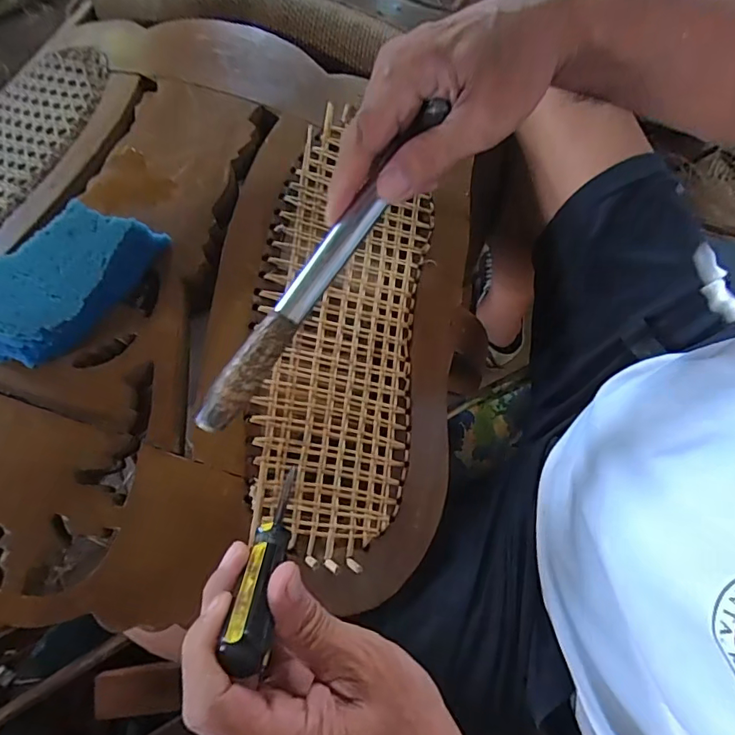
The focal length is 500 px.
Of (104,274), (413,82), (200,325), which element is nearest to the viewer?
(413,82)

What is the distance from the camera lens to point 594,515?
0.29 m

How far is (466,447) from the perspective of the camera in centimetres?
52.7

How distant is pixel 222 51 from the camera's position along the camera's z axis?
1.473 feet

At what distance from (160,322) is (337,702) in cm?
28.1

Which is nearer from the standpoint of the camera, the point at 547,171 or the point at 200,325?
the point at 200,325

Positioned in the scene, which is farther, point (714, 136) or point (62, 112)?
point (62, 112)

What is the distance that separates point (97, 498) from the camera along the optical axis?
1.098ft

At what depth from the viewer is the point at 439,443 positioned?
16.62 inches

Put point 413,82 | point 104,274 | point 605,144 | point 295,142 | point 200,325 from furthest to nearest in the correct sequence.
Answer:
point 605,144
point 295,142
point 200,325
point 104,274
point 413,82

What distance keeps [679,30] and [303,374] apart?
0.31 meters

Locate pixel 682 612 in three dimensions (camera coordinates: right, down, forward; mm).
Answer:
(130, 101, 206)

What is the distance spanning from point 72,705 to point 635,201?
0.99 metres

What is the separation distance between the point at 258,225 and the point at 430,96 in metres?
0.20

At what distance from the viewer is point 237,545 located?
25.4cm

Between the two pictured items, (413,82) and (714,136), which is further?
(714,136)

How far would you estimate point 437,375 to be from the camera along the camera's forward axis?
0.44 metres

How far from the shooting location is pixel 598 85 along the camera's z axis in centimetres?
30.1

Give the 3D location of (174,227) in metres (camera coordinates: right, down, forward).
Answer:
(-0.152, -0.110, 0.391)

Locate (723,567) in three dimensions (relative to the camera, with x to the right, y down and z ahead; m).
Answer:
(0.144, 0.081, 0.202)

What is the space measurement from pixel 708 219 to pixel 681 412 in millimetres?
811

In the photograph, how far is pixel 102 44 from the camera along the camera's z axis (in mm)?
465

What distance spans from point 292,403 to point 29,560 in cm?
19.4
